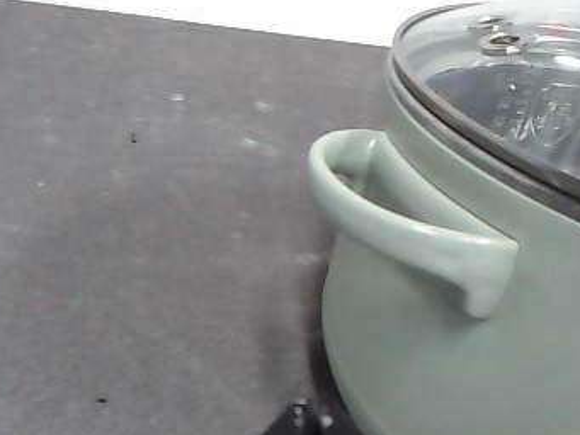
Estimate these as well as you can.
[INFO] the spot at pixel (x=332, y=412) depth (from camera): 30.7 cm
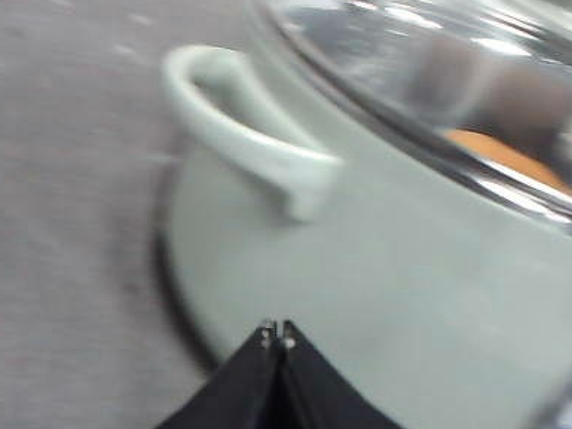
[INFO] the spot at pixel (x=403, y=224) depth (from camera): 21.1 cm
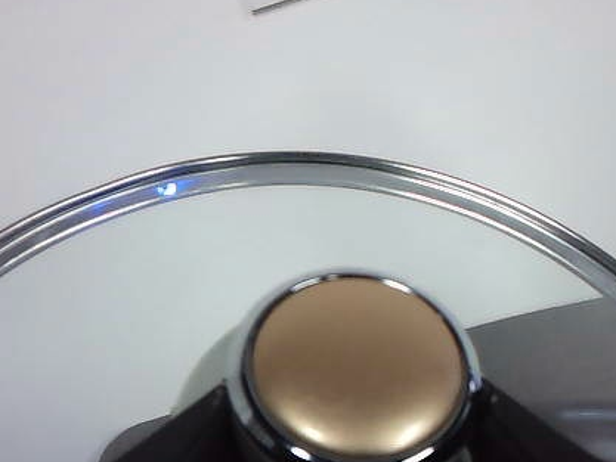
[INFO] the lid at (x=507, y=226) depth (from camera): 20.5 cm
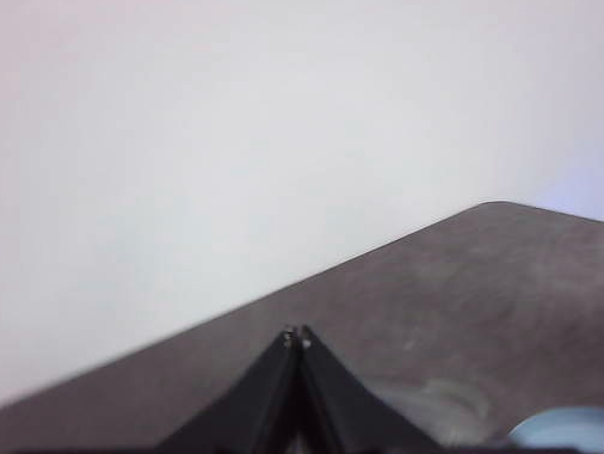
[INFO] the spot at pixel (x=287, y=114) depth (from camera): 82.5 cm
